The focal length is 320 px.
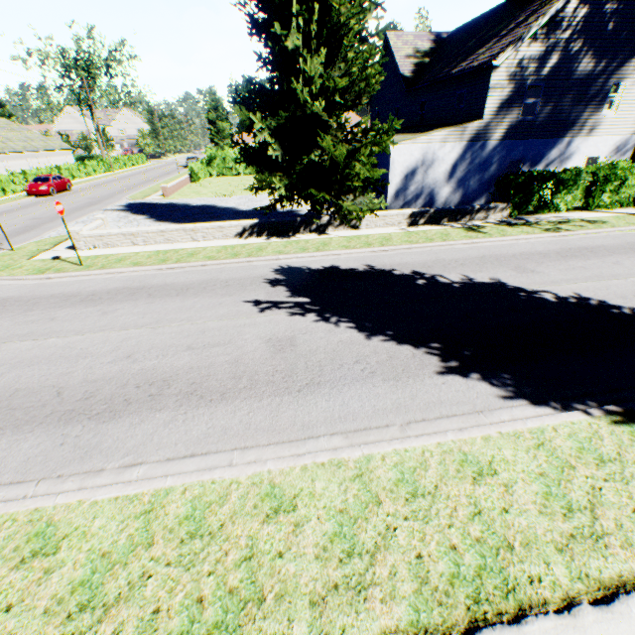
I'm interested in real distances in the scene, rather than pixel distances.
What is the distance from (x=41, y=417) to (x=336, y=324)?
19.4ft

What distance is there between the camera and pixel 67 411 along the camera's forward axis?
18.2ft

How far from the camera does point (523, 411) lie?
17.2 feet

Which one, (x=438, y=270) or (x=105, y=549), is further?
(x=438, y=270)

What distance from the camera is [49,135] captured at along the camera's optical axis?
72938 mm

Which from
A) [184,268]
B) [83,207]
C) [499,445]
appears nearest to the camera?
[499,445]

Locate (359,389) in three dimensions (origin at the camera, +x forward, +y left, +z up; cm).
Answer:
(580, -77, -132)

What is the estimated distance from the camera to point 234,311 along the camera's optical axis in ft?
28.1

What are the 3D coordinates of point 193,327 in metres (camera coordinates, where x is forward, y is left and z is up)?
(7.88, 3.06, -0.26)

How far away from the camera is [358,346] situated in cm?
696

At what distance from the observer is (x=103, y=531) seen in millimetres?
3715

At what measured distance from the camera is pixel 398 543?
3.51 m

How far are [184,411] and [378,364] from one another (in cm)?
371

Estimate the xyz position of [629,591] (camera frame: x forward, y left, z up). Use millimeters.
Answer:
(3086, -3033, -2666)

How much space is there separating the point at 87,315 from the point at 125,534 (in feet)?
22.6

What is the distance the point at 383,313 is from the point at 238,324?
3.70 metres

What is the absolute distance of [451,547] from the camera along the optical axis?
346cm

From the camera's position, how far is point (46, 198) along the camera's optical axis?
91.7 feet

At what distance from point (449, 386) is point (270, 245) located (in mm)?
9741

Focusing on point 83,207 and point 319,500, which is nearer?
point 319,500

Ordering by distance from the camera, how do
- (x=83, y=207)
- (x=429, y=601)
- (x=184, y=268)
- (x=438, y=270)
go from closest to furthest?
(x=429, y=601), (x=438, y=270), (x=184, y=268), (x=83, y=207)

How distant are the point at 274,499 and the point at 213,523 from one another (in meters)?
0.74
